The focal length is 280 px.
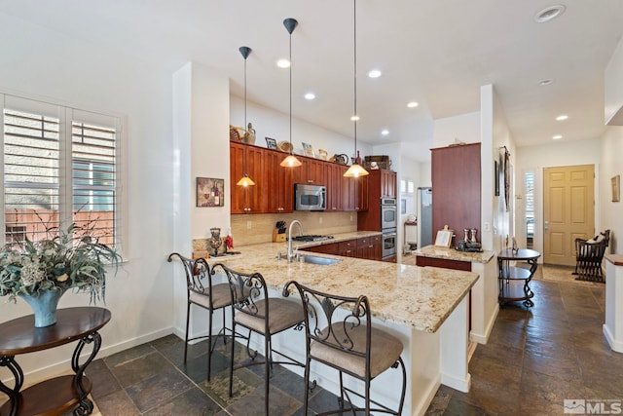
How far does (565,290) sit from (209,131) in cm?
608

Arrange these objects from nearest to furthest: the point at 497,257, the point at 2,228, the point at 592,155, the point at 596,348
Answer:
the point at 2,228 < the point at 596,348 < the point at 497,257 < the point at 592,155

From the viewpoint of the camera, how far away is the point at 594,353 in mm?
2756

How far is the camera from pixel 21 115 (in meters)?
2.36

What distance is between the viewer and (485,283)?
310 cm

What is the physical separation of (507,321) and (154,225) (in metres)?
4.41

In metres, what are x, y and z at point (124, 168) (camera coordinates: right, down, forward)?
(-1.93, -0.41, 2.90)

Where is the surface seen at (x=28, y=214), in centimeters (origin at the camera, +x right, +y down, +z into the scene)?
(-239, 6, 238)

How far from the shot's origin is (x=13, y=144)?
232 centimetres

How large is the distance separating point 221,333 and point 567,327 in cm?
403

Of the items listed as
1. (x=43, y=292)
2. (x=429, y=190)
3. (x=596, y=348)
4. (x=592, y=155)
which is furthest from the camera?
(x=429, y=190)

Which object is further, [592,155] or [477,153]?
[592,155]

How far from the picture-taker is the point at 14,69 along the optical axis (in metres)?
2.32

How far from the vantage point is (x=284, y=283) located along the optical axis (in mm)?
2020

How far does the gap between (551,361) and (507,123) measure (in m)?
4.08

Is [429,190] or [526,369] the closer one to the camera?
[526,369]

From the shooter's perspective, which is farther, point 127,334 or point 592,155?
point 592,155

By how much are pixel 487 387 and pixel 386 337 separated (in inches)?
49.5

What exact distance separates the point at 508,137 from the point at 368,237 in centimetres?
327

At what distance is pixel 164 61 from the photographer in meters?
3.04

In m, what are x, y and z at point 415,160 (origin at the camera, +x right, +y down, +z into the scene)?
(3.41, -1.57, 9.26)

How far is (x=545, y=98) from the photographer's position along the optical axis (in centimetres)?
397

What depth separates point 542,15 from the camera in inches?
88.4
